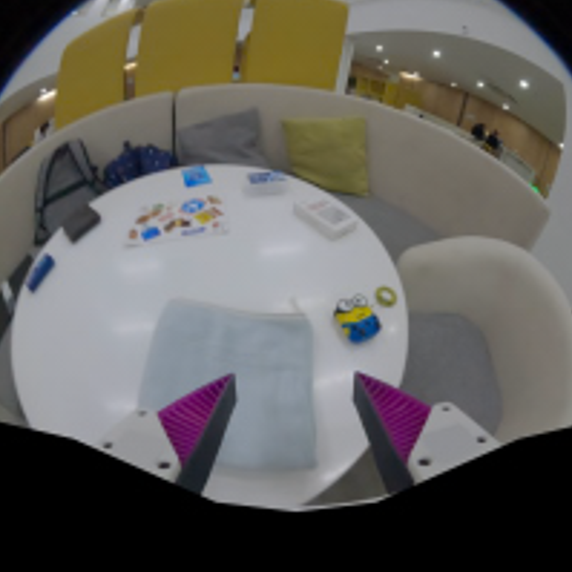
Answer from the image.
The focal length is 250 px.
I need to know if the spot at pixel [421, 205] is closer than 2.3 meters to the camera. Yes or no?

yes

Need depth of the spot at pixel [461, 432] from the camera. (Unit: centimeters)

That's 6.9 centimeters.

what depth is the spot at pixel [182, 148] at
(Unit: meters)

Somewhere near 1.017 meters.

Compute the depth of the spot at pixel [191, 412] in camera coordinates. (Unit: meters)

Close to 0.109 meters.

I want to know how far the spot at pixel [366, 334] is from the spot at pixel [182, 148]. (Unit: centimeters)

118.6 centimeters

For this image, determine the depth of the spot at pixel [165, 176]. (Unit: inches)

Its depth is about 24.1 inches.

